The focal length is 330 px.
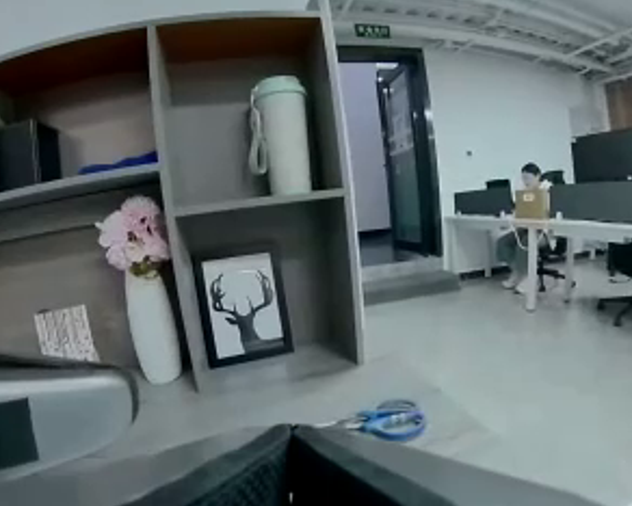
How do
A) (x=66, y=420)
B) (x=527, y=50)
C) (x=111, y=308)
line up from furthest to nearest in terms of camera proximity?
(x=527, y=50) → (x=111, y=308) → (x=66, y=420)

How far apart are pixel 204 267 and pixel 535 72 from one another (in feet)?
15.962

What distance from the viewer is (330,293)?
0.605m

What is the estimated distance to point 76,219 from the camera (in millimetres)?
479

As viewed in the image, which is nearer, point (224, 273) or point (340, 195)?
point (340, 195)

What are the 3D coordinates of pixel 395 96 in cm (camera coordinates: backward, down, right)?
(-362.6, -184.8, 94.1)

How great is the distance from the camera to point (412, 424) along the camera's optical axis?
1.104 ft

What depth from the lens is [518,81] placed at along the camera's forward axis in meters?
3.492

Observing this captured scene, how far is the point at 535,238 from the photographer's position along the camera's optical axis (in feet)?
7.815

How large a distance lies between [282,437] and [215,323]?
47.5cm

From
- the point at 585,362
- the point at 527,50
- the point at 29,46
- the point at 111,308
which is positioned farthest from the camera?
the point at 527,50

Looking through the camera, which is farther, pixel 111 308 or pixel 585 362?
pixel 585 362

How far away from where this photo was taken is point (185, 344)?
55.0 cm

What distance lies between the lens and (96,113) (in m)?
0.483

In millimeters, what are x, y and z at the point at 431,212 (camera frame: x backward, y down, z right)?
(-3559, -451, 1295)

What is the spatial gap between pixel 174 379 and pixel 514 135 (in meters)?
4.344

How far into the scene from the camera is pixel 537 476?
901mm

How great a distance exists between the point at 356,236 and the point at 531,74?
4.650 m

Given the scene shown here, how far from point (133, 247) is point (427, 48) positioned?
3997 millimetres

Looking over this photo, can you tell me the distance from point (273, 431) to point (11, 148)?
1.930 feet

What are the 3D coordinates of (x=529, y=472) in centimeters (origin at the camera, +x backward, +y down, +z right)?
(-93.2, 78.2, 78.7)

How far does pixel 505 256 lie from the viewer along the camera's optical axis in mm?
3148

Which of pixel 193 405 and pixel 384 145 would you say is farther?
pixel 384 145
